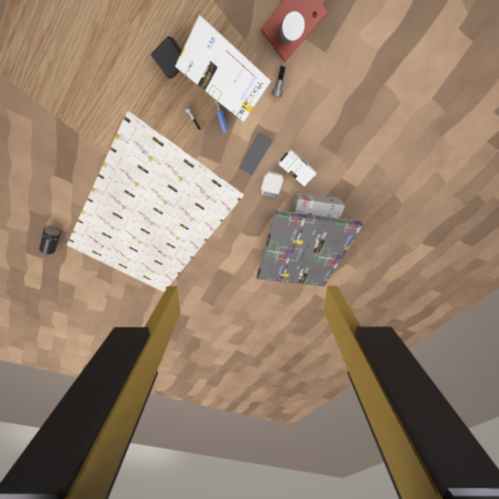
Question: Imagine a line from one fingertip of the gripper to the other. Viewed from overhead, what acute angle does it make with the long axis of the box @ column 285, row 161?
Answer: approx. 39°

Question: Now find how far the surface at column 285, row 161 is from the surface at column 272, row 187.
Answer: approx. 0.048 meters

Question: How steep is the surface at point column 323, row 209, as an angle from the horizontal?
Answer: approx. 0°

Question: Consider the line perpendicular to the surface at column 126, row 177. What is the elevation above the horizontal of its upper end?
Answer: approx. 90°

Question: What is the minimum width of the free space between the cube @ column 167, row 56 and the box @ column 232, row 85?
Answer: approx. 0.006 meters

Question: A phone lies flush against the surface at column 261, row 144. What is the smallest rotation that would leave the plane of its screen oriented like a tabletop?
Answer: approx. 0°

